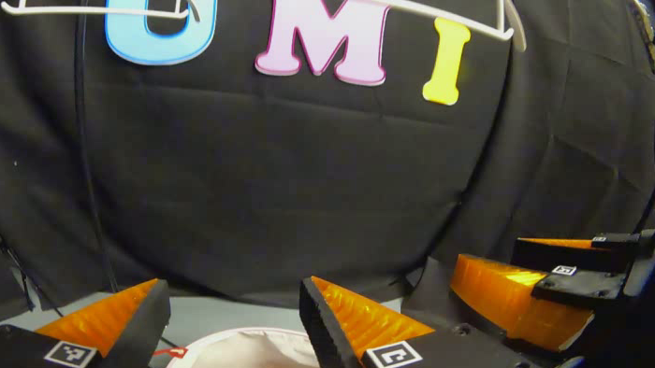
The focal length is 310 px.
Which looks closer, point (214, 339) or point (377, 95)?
point (214, 339)

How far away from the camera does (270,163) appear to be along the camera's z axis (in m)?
0.757

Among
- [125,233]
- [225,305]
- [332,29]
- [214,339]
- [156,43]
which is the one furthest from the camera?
[225,305]

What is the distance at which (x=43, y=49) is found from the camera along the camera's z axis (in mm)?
421

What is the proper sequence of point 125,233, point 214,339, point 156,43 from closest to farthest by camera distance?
point 214,339 < point 156,43 < point 125,233

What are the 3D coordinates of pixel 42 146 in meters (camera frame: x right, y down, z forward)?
(-0.805, -0.099, 0.563)

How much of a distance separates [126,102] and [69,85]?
188mm

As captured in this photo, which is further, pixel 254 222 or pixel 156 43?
pixel 254 222

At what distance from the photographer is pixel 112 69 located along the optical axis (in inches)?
20.25

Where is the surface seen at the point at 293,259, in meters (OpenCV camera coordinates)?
(-0.100, 0.282, 0.958)

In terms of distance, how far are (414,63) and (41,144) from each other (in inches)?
44.08

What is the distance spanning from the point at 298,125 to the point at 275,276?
59.4cm

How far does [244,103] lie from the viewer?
0.658m

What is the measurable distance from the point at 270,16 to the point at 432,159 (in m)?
0.689

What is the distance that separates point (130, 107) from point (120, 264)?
617mm

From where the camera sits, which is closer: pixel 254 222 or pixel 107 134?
pixel 107 134

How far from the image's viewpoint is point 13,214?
57.2 centimetres

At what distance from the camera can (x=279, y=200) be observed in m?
0.823

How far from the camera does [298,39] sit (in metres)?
0.640

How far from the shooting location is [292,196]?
0.829 meters

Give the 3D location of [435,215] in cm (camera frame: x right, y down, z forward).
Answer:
(42.8, 14.4, 111.3)

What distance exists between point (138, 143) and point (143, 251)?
0.419 m

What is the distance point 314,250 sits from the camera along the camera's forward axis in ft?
3.180
